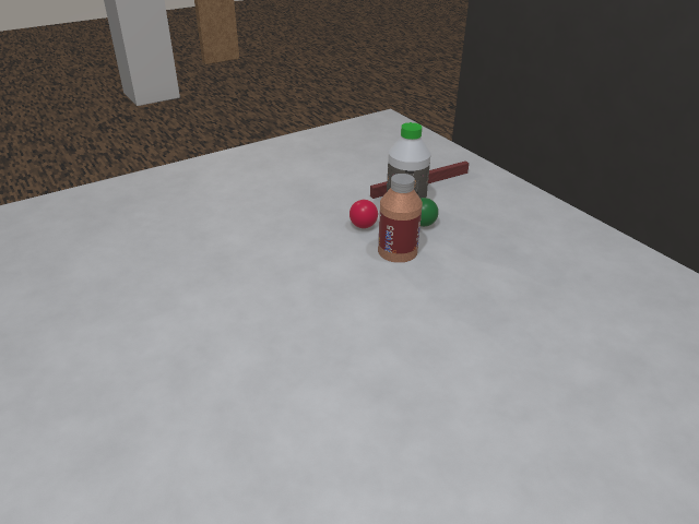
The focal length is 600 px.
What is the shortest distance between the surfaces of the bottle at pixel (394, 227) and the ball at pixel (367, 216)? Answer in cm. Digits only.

3.0

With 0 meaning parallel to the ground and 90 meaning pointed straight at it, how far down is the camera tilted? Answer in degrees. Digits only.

36

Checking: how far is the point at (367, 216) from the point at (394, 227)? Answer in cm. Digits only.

8.3

